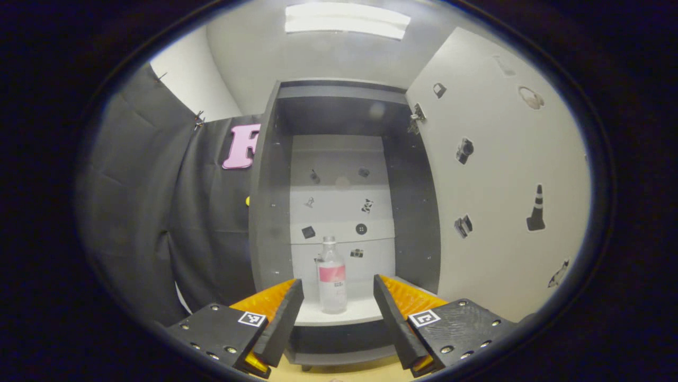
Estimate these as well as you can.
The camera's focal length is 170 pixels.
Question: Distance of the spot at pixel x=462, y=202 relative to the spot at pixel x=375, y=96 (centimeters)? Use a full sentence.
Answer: A string stretched from the spot at pixel x=375, y=96 to the spot at pixel x=462, y=202 would measure 38.4 cm.

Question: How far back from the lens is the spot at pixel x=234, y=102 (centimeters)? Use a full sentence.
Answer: The spot at pixel x=234, y=102 sits 200.6 cm from the camera.

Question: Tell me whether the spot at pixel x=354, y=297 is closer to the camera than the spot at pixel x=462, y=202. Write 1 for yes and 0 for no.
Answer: 0

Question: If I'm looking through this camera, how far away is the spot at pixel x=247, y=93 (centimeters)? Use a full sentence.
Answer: The range from the camera to the spot at pixel x=247, y=93 is 191.6 cm.

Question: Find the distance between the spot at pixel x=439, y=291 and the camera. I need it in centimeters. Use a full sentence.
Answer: Seen from the camera, the spot at pixel x=439, y=291 lies at a depth of 26.9 cm.

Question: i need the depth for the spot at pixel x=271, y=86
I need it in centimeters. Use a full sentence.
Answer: In camera coordinates, the spot at pixel x=271, y=86 has a depth of 188.1 cm.

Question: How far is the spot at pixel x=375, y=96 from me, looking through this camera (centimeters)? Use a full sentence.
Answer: In camera coordinates, the spot at pixel x=375, y=96 has a depth of 40.0 cm.

